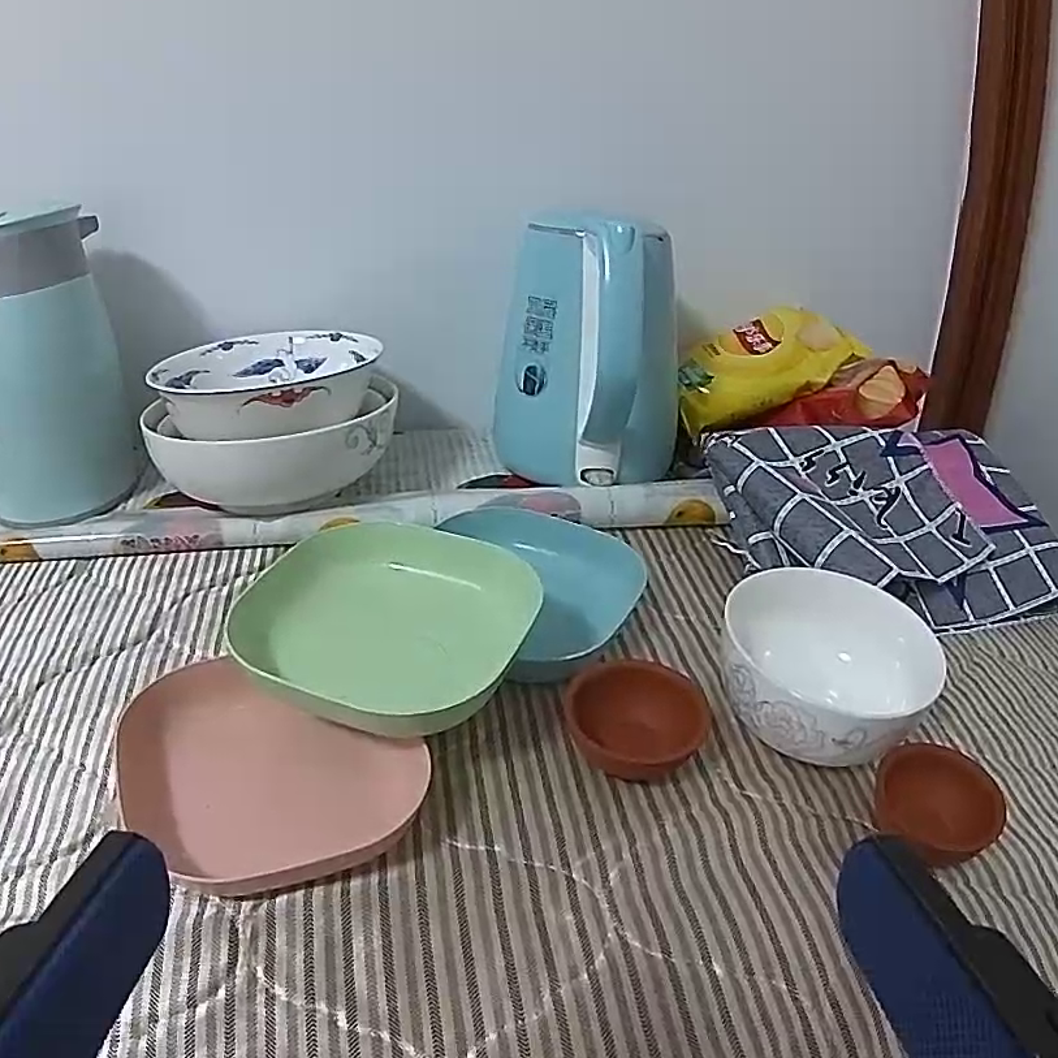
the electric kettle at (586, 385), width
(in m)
Around 0.129 m.
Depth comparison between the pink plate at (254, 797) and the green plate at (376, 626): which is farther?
The green plate.
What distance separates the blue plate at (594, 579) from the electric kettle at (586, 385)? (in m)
Around 0.146 m.
